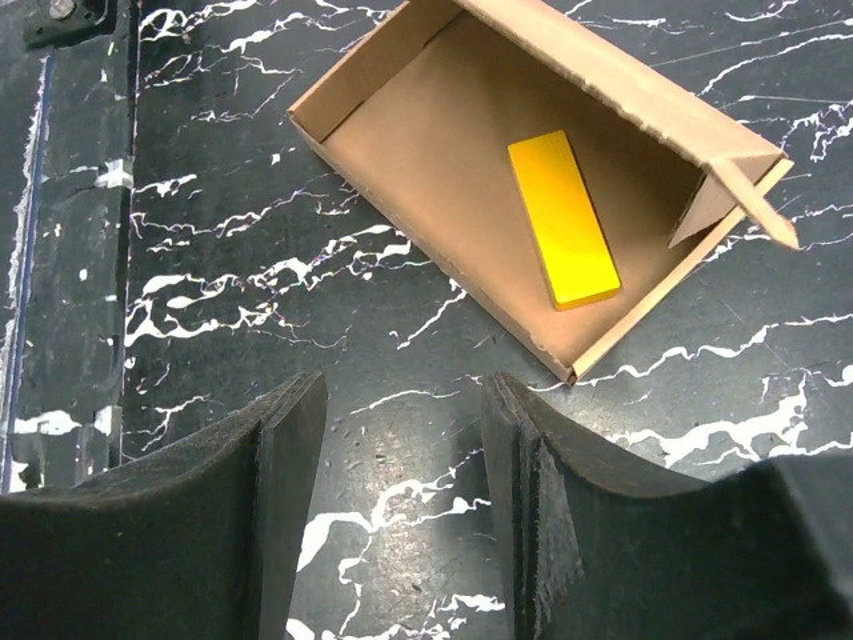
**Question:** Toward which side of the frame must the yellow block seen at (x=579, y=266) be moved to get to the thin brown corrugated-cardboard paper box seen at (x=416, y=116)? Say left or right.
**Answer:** left

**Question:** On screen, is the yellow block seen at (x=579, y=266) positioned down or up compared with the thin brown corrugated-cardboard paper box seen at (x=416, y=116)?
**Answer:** down

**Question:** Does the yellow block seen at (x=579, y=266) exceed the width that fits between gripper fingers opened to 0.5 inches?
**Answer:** yes

